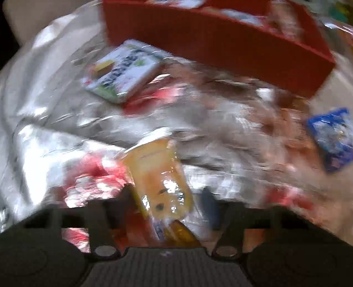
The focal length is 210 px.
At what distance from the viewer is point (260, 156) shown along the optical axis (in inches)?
7.19

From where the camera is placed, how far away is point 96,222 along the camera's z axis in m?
0.077

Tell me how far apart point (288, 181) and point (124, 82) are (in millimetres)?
187

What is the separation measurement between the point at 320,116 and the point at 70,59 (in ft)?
1.051

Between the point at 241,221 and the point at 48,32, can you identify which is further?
the point at 48,32

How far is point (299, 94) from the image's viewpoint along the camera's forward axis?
0.228m

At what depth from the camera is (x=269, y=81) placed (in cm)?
22.8

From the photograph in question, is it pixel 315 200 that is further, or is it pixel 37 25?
pixel 37 25

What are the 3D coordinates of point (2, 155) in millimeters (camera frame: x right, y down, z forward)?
(-185, 14, 163)

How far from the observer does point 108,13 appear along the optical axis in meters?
0.197

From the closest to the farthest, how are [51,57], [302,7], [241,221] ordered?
[241,221]
[51,57]
[302,7]

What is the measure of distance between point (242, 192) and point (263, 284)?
0.434 ft

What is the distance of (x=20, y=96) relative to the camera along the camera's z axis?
0.193 meters

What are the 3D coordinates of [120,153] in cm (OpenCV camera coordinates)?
(-4.8, 0.8, 17.5)

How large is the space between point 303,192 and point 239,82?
140 millimetres

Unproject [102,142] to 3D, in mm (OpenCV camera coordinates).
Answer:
(-67, -1, 178)

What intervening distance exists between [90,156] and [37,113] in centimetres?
8.8

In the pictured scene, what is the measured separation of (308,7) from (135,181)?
178.7 centimetres

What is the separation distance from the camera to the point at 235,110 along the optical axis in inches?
8.10

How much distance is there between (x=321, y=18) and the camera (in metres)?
0.922

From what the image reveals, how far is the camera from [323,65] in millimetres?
179

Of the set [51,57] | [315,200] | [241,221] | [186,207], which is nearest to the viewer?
[241,221]

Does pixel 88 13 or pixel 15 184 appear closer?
pixel 15 184
